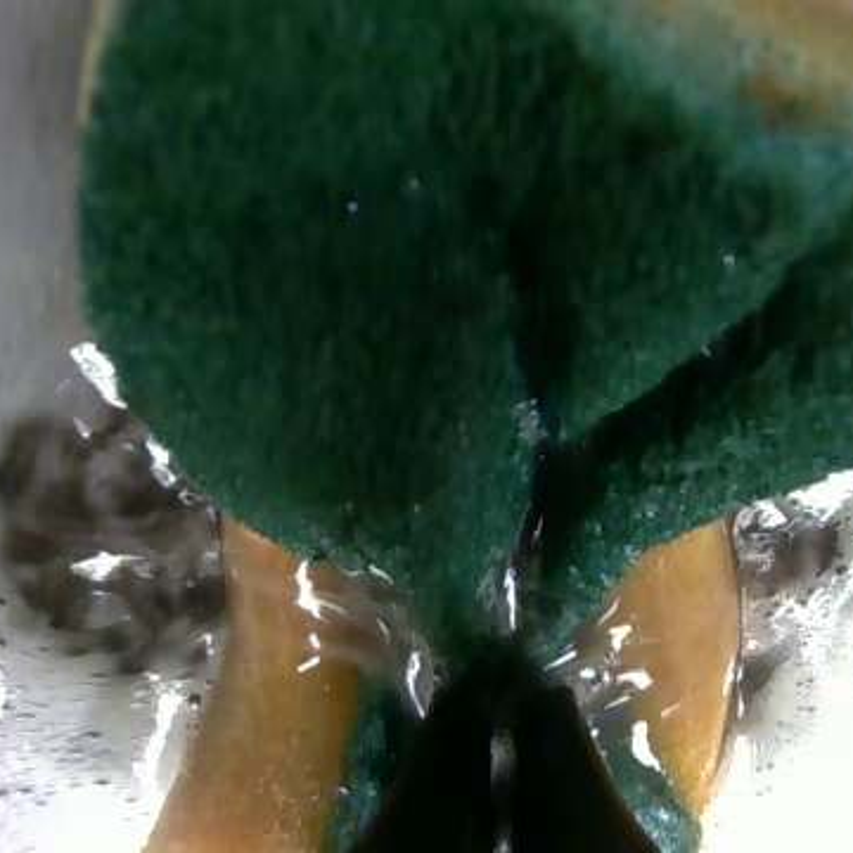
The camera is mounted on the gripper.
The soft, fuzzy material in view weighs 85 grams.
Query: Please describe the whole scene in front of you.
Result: A soft, fuzzy piece of material fills most of my view, with dark creases running through it where my dark gripper tips meet it. Behind and below it is a smooth, tan object, and around that is a shiny, wet-looking surface with bright reflections.
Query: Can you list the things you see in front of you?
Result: Green cloth-like material, a tan object, a shiny wet-looking surface, dark gripper tips
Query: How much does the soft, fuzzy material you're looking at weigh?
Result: 85 grams
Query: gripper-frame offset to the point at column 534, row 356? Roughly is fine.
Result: 0cm to the right, 4cm up, 0cm forward.
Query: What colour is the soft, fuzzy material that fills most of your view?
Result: It is dark green.
